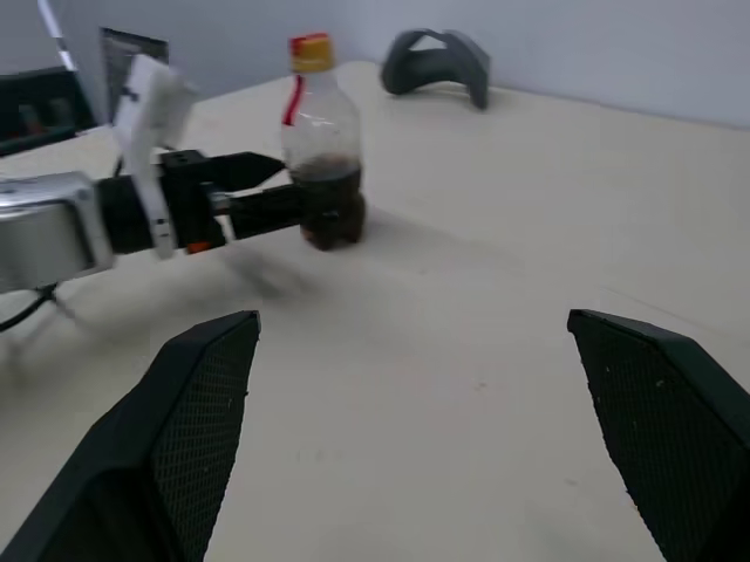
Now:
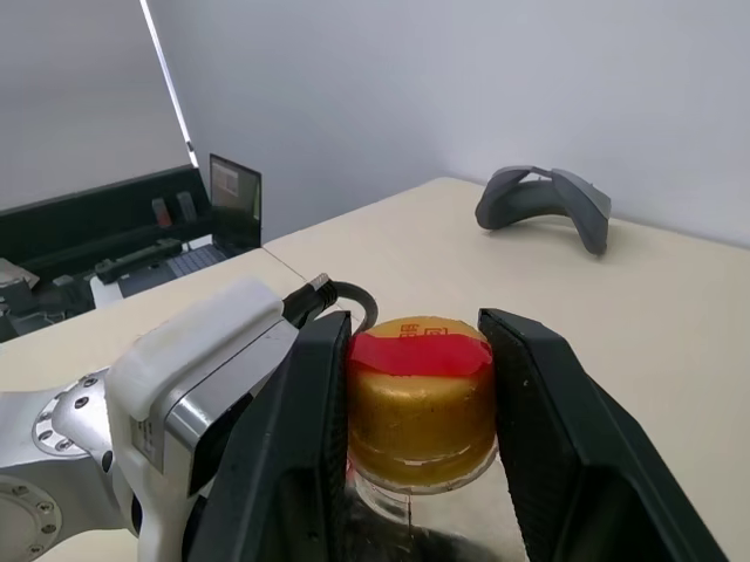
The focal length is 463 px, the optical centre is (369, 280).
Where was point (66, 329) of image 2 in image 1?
out of view
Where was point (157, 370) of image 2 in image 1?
out of view
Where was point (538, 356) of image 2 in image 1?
on the gripper
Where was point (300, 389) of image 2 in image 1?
on the gripper
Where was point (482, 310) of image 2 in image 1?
on the gripper
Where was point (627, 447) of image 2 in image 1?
on the gripper
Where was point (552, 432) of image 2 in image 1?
on the gripper
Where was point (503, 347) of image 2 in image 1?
on the gripper
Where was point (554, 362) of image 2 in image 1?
on the gripper
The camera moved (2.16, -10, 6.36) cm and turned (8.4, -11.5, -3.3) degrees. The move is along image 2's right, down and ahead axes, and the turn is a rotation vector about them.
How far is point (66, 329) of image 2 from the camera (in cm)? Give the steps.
Same point in image 1: out of view, so can't triangulate
Estimated depth ≈ 57.8 cm
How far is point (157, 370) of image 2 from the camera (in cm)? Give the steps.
Same point in image 1: out of view, so can't triangulate
Estimated depth ≈ 9.9 cm
